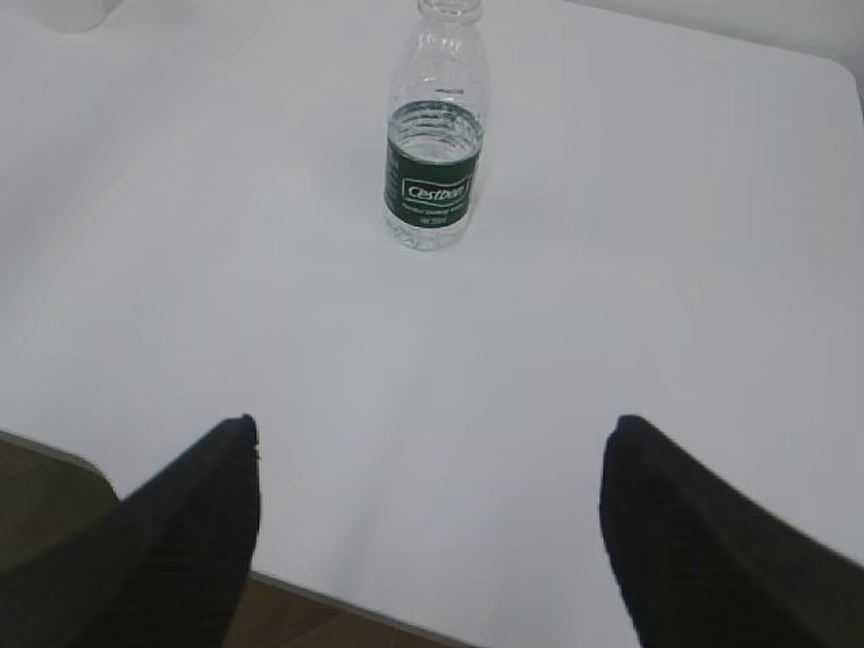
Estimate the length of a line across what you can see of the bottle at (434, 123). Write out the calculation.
True span ≈ 5.4 cm
Edge pixels: (389, 121), (482, 127)
Span in the image = sqrt((482 - 389)^2 + (127 - 121)^2) = 93 px
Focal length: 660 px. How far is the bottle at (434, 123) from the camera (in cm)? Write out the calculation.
Distance = focal length * true span / span in the image = 660 * 5.4 / 93 = 38.3 cm
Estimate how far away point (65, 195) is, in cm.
45.1
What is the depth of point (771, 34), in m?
0.659
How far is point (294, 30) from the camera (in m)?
0.592
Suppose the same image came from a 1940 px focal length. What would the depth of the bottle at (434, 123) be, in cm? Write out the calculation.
Distance = focal length * true span / span in the image = 1940 * 5.4 / 93 = 112.6 cm
